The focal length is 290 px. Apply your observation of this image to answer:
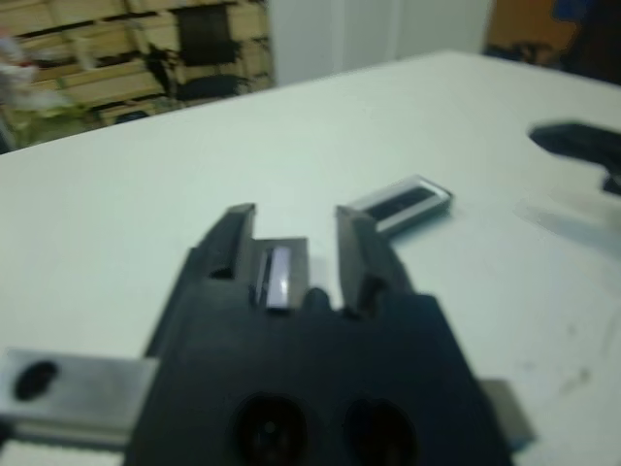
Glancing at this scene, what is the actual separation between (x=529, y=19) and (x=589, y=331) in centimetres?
248.0

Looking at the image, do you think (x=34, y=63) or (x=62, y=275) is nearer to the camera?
(x=62, y=275)

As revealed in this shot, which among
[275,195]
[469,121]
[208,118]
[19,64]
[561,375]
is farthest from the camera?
[19,64]

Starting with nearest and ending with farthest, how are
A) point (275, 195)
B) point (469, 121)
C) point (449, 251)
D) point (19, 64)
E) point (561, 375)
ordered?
point (561, 375) → point (449, 251) → point (275, 195) → point (469, 121) → point (19, 64)

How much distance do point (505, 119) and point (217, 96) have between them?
195.5 centimetres

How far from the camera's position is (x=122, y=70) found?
72.09 inches

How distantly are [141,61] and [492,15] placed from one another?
2.325 m

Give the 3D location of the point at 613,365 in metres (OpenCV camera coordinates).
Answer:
(0.196, 0.080, 0.165)

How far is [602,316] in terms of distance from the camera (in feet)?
0.624

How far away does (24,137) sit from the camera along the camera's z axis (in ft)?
5.595

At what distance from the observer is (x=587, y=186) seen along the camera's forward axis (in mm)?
295

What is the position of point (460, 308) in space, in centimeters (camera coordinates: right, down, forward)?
(12.1, 5.4, 20.7)

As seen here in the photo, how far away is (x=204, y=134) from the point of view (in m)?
0.508

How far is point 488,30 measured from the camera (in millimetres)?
1902

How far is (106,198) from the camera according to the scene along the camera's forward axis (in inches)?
14.90

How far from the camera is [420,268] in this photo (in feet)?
0.783

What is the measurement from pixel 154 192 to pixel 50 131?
201.2cm

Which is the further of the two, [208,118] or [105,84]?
[105,84]

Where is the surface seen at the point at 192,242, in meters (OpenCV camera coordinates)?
(-0.103, 0.008, 0.293)

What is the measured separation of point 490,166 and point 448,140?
0.267 feet

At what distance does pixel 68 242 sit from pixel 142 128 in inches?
13.17

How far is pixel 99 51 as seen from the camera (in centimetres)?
183.4
